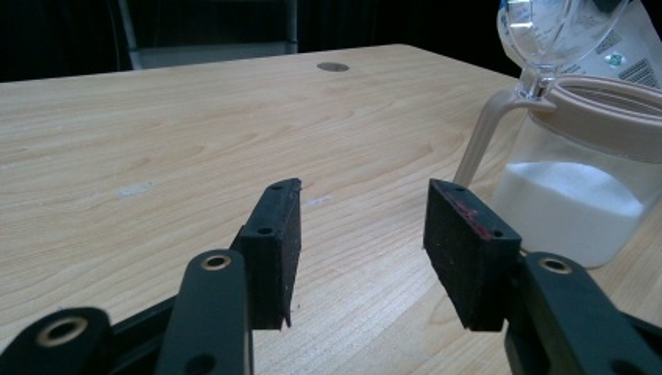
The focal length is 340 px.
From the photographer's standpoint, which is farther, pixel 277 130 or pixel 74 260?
pixel 277 130

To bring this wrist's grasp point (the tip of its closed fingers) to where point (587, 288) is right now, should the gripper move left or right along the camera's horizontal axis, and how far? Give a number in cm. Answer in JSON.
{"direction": "right", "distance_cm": 3.6}

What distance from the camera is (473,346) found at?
0.510ft

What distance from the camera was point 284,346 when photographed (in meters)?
0.148

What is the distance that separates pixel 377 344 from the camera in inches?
5.99

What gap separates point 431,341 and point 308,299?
6.1 cm

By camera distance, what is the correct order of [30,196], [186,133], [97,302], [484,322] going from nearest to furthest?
1. [484,322]
2. [97,302]
3. [30,196]
4. [186,133]

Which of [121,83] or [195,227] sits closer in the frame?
[195,227]

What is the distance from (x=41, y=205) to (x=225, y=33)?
5.206 feet

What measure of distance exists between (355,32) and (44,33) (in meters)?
1.380

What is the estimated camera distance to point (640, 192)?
0.172m

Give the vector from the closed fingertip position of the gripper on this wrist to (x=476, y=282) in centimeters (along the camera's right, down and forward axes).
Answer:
(2.2, 1.3, -4.0)

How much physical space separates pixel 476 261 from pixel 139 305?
0.155 metres

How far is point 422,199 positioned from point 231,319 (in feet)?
0.698

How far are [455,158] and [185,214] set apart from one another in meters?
0.226

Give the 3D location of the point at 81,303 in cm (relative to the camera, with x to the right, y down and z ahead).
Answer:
(-11.7, 5.4, 15.7)

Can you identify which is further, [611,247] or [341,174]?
[341,174]

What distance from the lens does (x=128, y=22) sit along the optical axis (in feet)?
4.373

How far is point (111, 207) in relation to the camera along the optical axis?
21.4 cm

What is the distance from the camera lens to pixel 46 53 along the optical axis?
1.203 m

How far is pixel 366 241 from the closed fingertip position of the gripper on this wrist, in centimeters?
9.8

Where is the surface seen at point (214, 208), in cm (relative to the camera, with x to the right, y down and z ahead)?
(-7.6, 1.3, 22.1)

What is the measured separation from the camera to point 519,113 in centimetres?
41.3

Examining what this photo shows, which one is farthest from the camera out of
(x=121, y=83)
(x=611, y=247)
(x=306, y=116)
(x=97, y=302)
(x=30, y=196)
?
(x=121, y=83)

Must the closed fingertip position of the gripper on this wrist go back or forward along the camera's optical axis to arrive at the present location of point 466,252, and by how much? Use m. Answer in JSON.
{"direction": "back", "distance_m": 0.035}

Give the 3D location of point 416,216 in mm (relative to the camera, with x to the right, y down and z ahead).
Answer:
(58, 19, 232)

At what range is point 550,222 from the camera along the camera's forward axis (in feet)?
0.636
